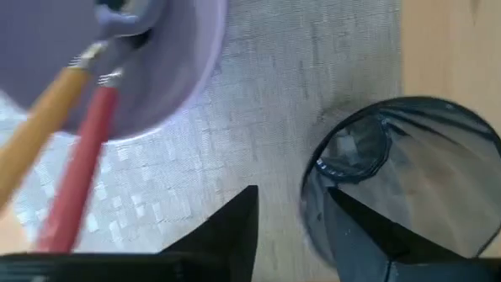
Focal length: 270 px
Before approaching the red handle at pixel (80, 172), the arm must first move 10.4 centimeters left and 0.1 centimeters up.
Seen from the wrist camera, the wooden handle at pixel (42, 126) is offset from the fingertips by 12.0 centimeters left.
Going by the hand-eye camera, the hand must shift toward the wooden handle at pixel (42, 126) up.
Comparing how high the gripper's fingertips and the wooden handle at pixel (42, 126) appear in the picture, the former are lower.
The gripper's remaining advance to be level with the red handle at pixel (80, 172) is 2.5 centimeters.
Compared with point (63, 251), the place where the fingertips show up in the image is higher.
